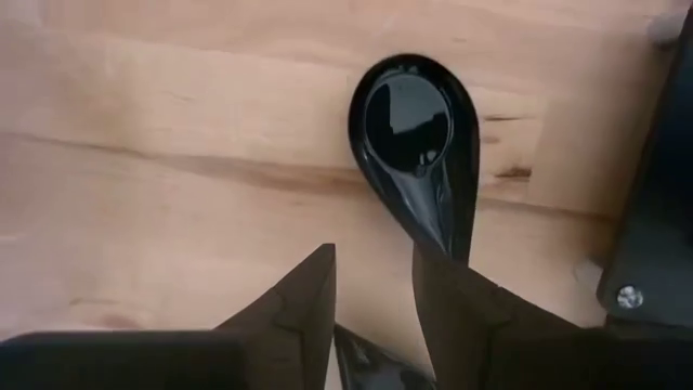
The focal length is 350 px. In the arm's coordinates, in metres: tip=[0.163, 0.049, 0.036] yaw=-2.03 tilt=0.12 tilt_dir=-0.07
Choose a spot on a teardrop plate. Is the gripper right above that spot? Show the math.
Teardrop plate: at (417, 146)
Spot straight below the gripper: (372, 212)
Gap right in the image: about 0.018 m
Gap up in the image: about 0.029 m
Image right, in the arm's axes = (cos(yaw), sin(yaw)) = (cos(-2.03), sin(-2.03)) = (-0.443, -0.896)
Image up, in the arm's axes = (-sin(yaw), cos(yaw)) = (0.896, -0.443)
Move = gap right * image right + gap up * image up = 0.018 * (-0.443, -0.896) + 0.029 * (0.896, -0.443) = (0.018, -0.029) m
Goal = tip + move = (0.163, 0.049) + (0.018, -0.029) = (0.181, 0.020) m
Distance to move = sqrt(0.018^2 + (-0.029)^2) = 0.034 m
Lined up (within 0.02 m)? 0.034 >= 0.02, so no
